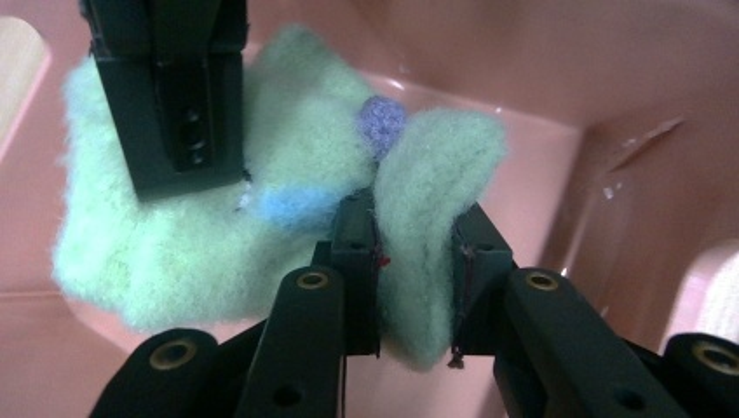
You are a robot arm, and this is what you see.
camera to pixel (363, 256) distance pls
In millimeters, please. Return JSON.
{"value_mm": 72}
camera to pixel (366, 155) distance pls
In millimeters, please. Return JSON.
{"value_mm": 93}
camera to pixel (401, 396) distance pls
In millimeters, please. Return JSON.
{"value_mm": 154}
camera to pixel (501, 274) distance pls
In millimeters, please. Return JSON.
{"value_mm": 74}
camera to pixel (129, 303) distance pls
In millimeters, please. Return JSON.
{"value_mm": 76}
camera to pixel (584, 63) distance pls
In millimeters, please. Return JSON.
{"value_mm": 122}
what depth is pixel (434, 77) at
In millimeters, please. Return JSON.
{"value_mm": 168}
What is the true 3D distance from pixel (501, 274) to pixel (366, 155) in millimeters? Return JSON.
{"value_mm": 42}
